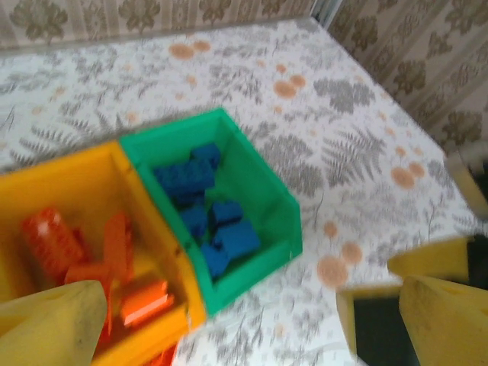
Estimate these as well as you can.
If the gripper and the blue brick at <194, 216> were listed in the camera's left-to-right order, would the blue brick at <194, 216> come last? no
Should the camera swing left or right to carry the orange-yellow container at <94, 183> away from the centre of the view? right
